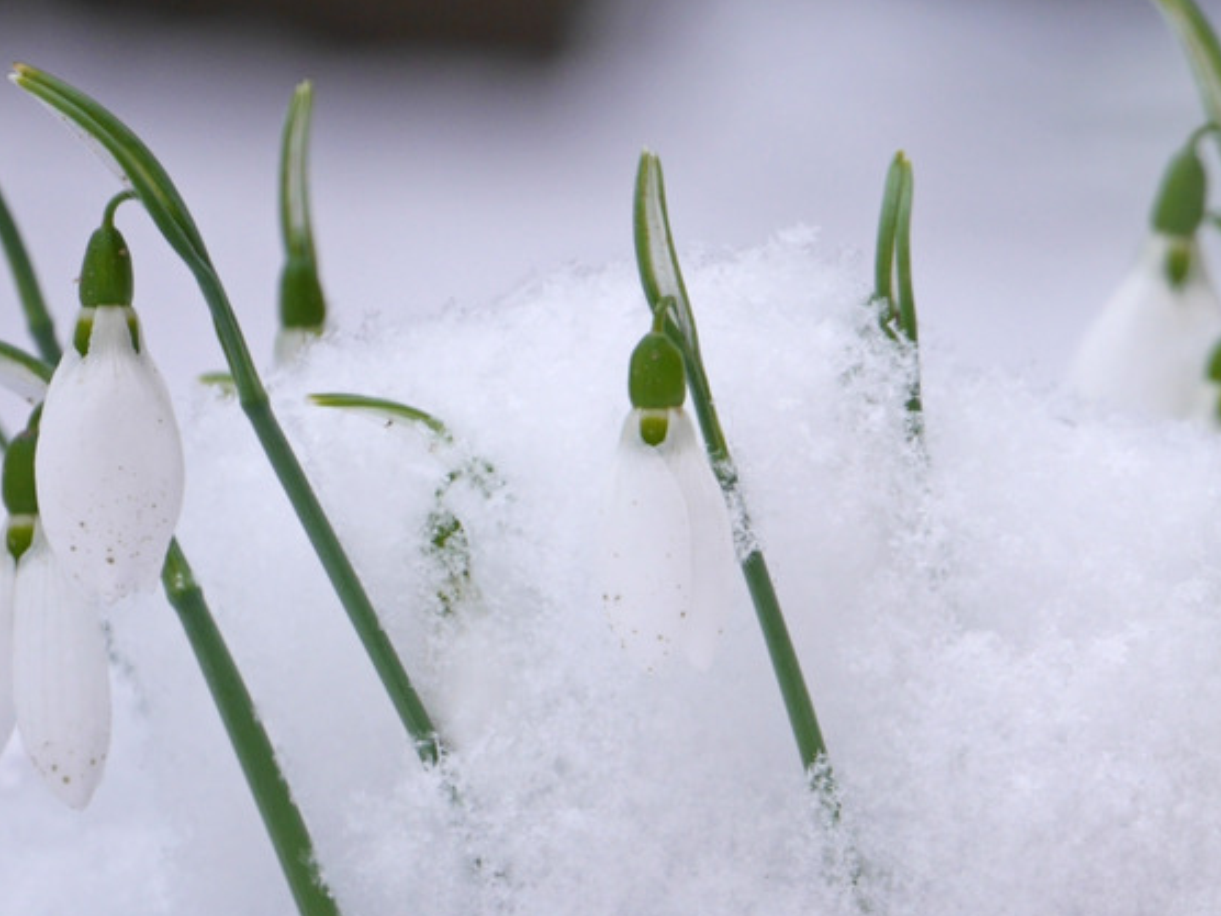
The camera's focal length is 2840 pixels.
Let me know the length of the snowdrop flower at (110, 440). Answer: 1.1 in.
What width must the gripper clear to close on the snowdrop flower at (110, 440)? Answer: 0.4 in.
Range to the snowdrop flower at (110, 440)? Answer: 8.1 in.
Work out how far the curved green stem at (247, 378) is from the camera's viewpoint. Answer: 8.4 in.
